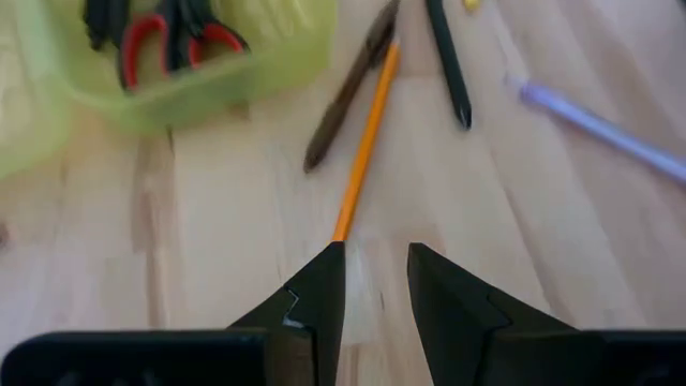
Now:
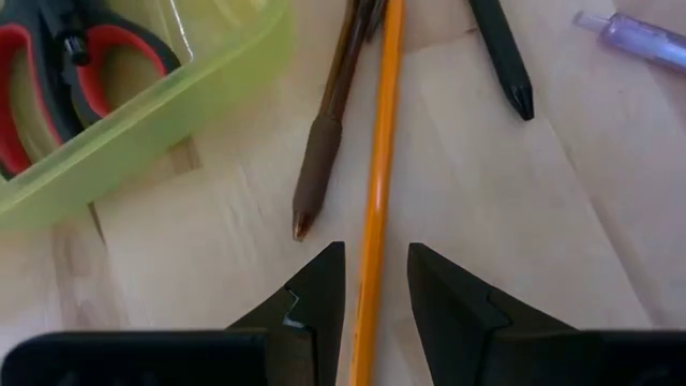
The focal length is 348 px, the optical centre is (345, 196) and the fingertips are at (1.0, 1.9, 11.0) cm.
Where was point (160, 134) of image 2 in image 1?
[226, 92]
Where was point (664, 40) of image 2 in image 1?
[560, 100]
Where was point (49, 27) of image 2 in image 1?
[183, 16]
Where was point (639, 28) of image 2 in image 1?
[545, 91]
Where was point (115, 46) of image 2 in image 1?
[215, 37]
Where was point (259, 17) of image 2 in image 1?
[310, 34]
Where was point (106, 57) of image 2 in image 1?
[208, 42]
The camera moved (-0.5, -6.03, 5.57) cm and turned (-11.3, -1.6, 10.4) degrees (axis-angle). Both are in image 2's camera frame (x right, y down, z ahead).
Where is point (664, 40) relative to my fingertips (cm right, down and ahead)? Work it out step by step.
Same point in image 1: (560, 100)
Lens distortion: small
Without the rotation = (560, 100) rotated by (11.3, 1.6, -10.4) degrees = (564, -26)
Parallax in x = 564 - 664 = -100 px
Pixels from centre = 564 - 345 = 219 px
Depth = (focal length * move right - pixels from centre * move ahead) / parallax = (348 * (-0.5) - 219 * 5.57) / (-100) = (-174 - 1219.83) / (-100) = -1393.83 / (-100) = 13.9 cm
Right of the camera = (x - centre x) * depth / focal length = (664 - 345) * 13.9 / 348 = 12.7 cm
Down from the camera = (y - centre y) * depth / focal length = (40 - 196) * 13.9 / 348 = -6.2 cm
Offset = (right, down, depth) - fingertips = (12.7, -6.2, 13.9) - (1.0, 1.9, 11.0) = (11.7, -8.1, 2.9) cm
Would the fingertips close on that exact spot? no
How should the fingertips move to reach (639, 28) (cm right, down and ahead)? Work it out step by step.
Same point in image 1: (545, 91)
Lens distortion: small
Without the rotation = (545, 91) rotated by (11.3, 1.6, -10.4) degrees = (547, -33)
Parallax in x = 547 - 639 = -92 px
Pixels from centre = 547 - 345 = 202 px
Depth = (focal length * move right - pixels from centre * move ahead) / parallax = (348 * (-0.5) - 202 * 5.57) / (-92) = (-174 - 1125.14) / (-92) = -1299.14 / (-92) = 14.1 cm
Right of the camera = (x - centre x) * depth / focal length = (639 - 345) * 14.1 / 348 = 11.9 cm
Down from the camera = (y - centre y) * depth / focal length = (28 - 196) * 14.1 / 348 = -6.8 cm
Offset = (right, down, depth) - fingertips = (11.9, -6.8, 14.1) - (1.0, 1.9, 11.0) = (10.9, -8.7, 3.1) cm
Would the fingertips close on that exact spot? no
